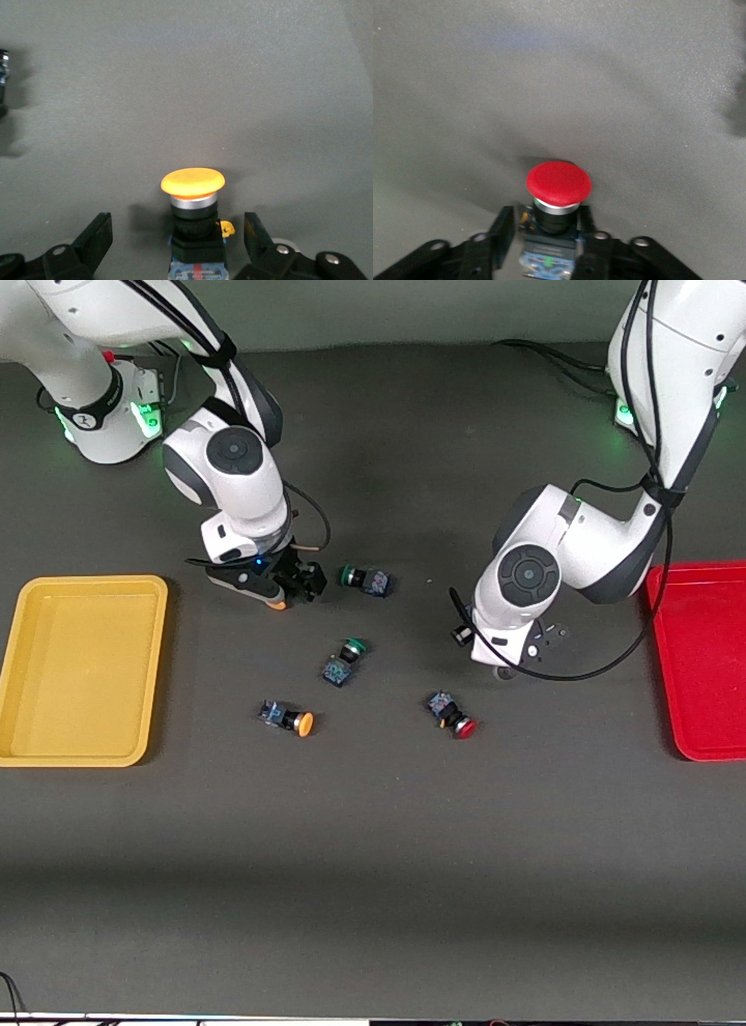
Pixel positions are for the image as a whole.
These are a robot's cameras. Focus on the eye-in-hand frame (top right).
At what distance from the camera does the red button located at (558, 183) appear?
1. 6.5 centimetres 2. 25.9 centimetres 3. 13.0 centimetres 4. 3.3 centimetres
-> 3
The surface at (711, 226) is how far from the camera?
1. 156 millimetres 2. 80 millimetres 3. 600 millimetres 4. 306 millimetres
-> 1
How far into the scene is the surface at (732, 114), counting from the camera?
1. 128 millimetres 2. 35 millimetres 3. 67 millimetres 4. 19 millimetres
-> 1
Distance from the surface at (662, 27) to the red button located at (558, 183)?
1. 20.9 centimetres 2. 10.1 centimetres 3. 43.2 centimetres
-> 2
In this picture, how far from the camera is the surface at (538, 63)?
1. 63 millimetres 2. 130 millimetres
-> 2
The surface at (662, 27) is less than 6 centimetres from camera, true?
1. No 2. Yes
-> 1
